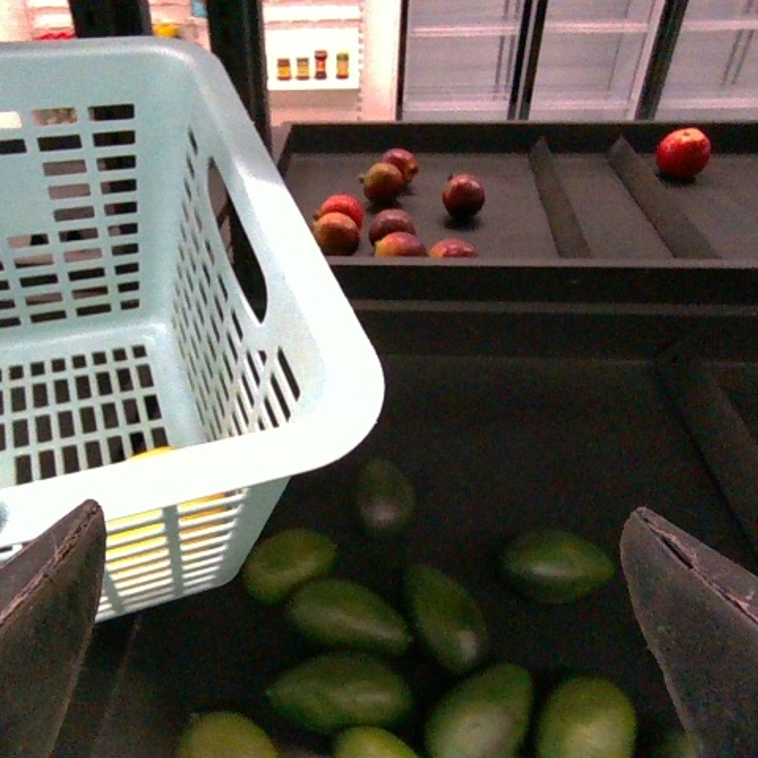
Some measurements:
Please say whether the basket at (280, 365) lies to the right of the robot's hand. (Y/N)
N
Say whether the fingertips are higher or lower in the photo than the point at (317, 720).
The fingertips are higher in the photo.
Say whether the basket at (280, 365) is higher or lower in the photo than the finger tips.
In the photo, the basket at (280, 365) appears higher than the finger tips.
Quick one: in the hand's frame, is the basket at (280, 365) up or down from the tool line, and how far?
The gripper should go 5.0 centimetres down.
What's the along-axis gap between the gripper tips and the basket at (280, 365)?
Looks like 14.7 centimetres.
